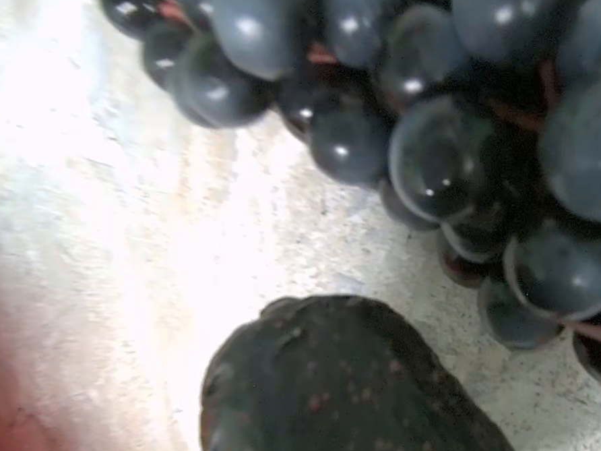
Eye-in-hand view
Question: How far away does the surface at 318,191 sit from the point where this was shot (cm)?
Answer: 12.7

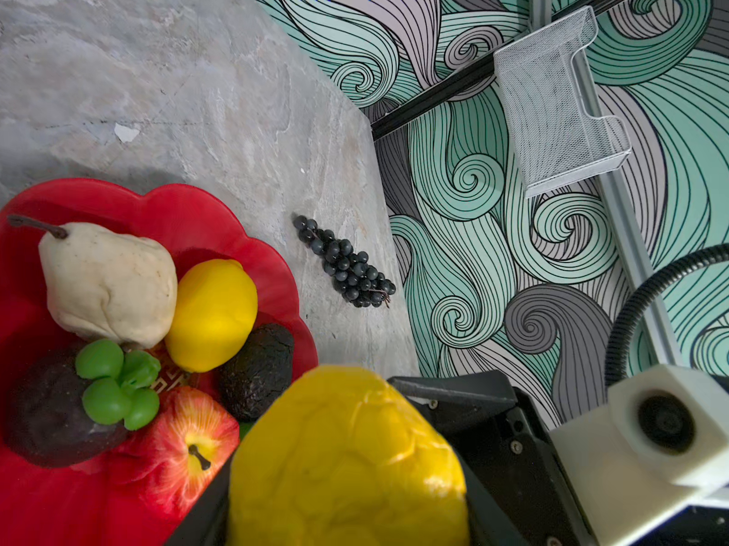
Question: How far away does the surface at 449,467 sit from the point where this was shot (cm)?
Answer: 7.0

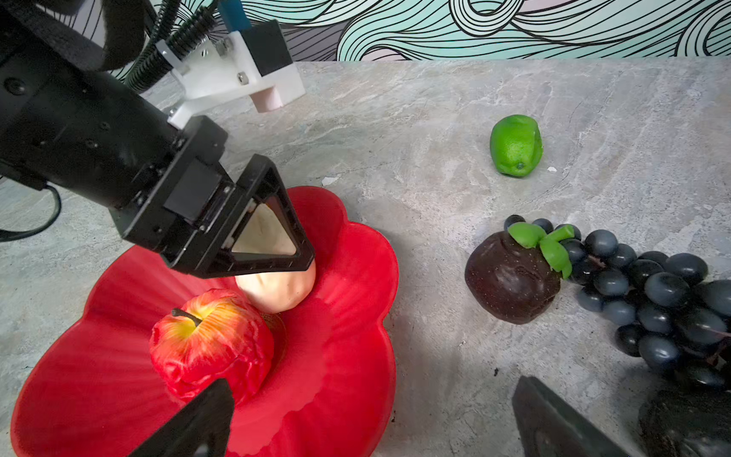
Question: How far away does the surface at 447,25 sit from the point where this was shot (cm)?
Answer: 48.4

